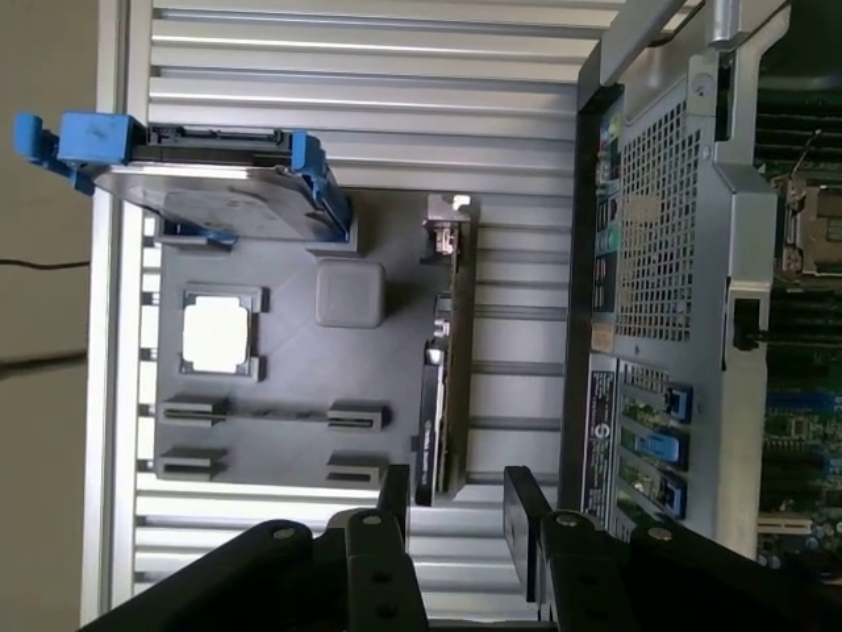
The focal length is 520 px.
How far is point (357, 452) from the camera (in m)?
0.36
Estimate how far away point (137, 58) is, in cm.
35.9
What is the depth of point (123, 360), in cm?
36.3
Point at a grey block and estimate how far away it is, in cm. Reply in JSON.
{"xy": [349, 286], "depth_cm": 22.0}
